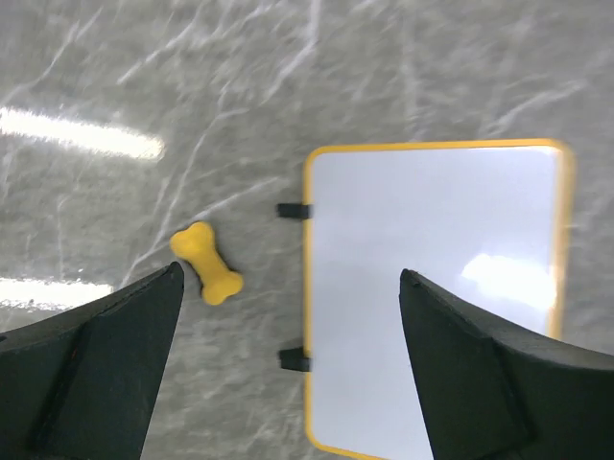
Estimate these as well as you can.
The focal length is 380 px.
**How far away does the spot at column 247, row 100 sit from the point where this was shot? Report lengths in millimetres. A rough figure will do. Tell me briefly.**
344 millimetres or so.

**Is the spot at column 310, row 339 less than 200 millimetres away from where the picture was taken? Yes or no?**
No.

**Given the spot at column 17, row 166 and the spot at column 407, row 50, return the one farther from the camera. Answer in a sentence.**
The spot at column 407, row 50, it's more distant.

